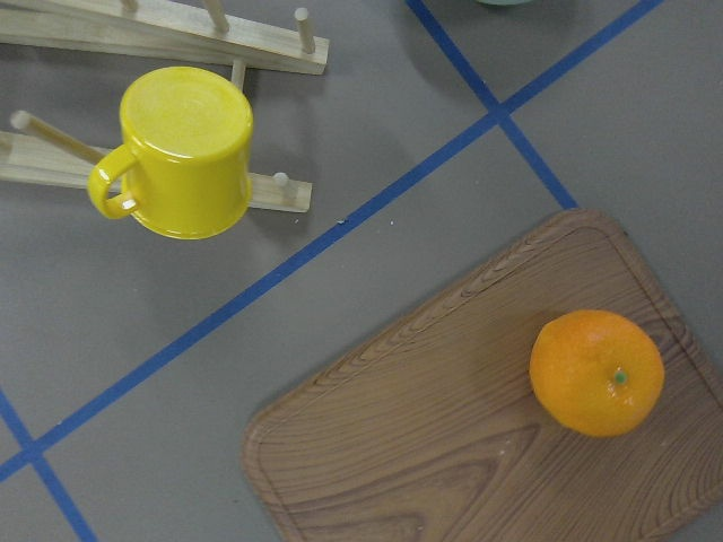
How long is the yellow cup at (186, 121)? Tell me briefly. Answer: It comes to about 0.095 meters.
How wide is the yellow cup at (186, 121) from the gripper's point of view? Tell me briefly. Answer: I'd say 0.067 meters.
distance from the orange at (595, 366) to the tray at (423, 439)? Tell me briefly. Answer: About 0.120 meters apart.
